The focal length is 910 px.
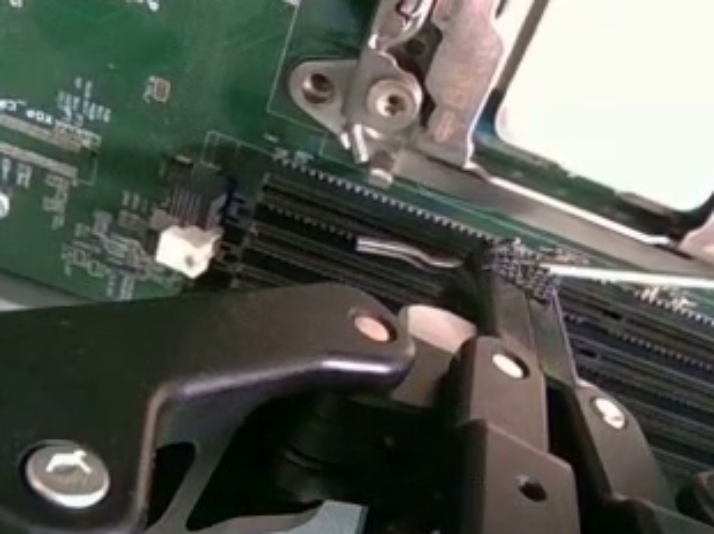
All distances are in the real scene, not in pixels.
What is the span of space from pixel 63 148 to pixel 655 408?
0.126 meters

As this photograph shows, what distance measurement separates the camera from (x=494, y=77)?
14.3 centimetres

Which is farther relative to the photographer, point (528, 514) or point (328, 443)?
point (328, 443)

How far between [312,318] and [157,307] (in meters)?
0.019

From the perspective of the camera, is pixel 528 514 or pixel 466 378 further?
pixel 466 378

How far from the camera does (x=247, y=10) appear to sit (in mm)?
151

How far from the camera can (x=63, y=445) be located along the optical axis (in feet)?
0.245

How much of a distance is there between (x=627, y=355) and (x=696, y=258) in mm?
25

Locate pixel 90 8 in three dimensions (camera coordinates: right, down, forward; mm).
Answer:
(-43, -42, 156)

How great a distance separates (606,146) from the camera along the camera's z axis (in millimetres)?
145

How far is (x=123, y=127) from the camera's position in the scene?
16.7 cm

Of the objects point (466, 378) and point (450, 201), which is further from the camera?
point (450, 201)

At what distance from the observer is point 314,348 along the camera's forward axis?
0.335 feet

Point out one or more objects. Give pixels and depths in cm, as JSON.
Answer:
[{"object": "seated chip", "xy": [675, 40], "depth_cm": 13.4}, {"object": "socket", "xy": [390, 95], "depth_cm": 15.0}]

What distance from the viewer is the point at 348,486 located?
0.357ft

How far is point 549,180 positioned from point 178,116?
65 millimetres

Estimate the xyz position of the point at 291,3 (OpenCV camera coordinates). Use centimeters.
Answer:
(-1.0, -4.1, 15.0)

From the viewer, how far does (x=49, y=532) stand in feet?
0.219
